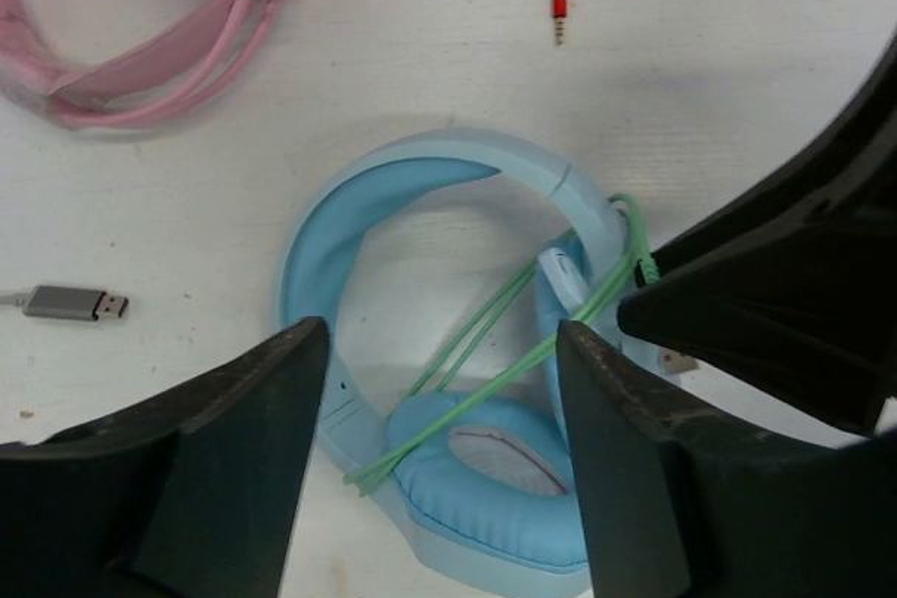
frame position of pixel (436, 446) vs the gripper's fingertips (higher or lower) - lower
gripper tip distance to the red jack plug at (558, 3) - 23 cm
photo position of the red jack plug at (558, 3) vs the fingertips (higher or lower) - higher
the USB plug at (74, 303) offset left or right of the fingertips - 19 cm left
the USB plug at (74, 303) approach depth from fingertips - 9 cm
